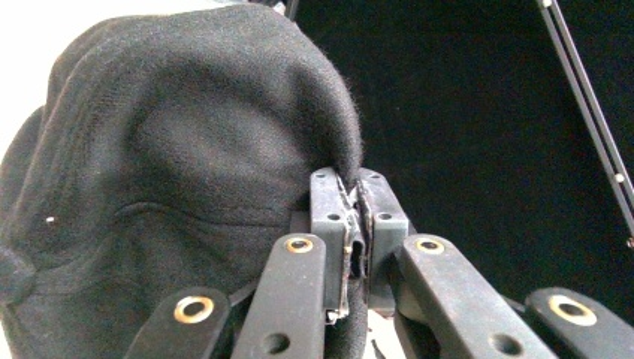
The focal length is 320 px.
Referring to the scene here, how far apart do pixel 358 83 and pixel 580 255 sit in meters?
0.947

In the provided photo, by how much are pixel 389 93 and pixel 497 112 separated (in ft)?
1.297

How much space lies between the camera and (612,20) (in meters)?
0.776

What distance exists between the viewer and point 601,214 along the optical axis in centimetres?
87.0

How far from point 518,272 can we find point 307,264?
121.0 centimetres

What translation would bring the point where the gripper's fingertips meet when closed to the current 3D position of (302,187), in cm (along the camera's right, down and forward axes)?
(-1.6, -0.3, 2.0)

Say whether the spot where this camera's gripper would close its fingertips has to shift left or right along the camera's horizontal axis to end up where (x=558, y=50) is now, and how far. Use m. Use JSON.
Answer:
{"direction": "right", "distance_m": 0.623}

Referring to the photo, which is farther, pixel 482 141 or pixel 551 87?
pixel 482 141

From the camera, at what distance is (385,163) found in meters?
1.317

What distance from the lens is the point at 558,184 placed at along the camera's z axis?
3.028 ft

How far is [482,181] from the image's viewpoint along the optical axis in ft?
3.504

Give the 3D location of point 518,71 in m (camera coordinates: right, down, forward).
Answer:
(0.594, -0.316, 0.942)

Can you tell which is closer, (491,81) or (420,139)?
(491,81)

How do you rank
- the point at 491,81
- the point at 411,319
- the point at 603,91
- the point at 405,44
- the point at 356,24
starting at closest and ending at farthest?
1. the point at 411,319
2. the point at 603,91
3. the point at 491,81
4. the point at 405,44
5. the point at 356,24

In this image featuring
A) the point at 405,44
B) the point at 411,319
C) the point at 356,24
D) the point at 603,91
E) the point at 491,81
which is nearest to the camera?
the point at 411,319

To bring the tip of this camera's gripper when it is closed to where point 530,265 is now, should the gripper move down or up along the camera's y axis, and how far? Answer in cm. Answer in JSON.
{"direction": "down", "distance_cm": 26.7}

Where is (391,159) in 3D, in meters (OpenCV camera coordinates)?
(0.301, -0.078, 1.290)

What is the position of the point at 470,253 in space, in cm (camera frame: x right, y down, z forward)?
(54.5, 26.3, 113.5)

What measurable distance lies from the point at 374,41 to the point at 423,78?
26.4cm

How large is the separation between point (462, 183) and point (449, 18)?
21.59 inches

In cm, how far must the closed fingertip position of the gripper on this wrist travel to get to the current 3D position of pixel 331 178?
0.9

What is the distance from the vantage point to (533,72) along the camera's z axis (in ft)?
3.001

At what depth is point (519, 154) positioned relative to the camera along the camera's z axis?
97.8cm

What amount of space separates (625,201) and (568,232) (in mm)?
156

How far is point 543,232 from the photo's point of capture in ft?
3.186

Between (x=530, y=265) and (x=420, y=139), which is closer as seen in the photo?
(x=530, y=265)

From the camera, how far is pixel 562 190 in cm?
91.8
